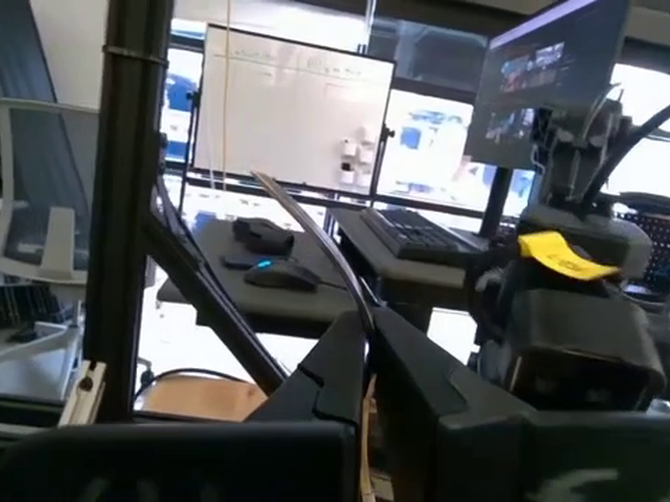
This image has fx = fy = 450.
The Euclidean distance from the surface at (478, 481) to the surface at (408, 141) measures 323 centimetres.
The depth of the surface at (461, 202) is 330 centimetres.
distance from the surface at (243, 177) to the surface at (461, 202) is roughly 156 centimetres
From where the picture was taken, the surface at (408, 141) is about 314 centimetres away.
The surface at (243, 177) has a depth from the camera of 286 centimetres.
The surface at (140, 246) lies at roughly 34 centimetres from the camera.
